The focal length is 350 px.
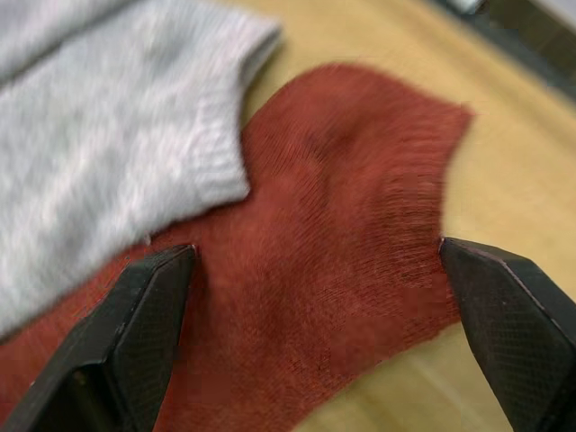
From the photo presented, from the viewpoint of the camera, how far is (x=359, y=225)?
10.7 cm

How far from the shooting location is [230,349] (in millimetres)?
95

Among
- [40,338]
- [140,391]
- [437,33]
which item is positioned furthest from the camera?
[437,33]

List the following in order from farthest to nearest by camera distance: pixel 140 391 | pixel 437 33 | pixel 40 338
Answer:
pixel 437 33, pixel 40 338, pixel 140 391

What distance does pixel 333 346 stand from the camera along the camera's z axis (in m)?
0.097

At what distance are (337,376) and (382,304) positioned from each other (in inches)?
0.91

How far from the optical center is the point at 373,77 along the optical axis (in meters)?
0.121

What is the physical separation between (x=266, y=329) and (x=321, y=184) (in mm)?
45

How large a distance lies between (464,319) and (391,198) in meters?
0.040

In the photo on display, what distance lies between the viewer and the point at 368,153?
0.363ft

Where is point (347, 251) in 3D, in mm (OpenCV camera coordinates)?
(17, 10, 104)

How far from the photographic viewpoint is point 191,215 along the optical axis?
0.106m

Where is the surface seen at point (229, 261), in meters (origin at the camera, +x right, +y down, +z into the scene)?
(-0.017, 0.013, 0.099)

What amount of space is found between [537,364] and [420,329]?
35 millimetres

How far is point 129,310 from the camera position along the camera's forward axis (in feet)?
0.216

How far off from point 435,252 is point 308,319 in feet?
0.132

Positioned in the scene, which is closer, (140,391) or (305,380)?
(140,391)

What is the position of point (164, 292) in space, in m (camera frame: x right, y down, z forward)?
(-0.028, 0.017, 0.079)

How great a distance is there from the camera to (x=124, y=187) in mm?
111

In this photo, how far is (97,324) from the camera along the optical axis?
63mm

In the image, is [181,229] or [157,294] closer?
[157,294]

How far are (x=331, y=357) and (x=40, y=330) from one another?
0.267 feet

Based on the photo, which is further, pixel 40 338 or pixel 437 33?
pixel 437 33
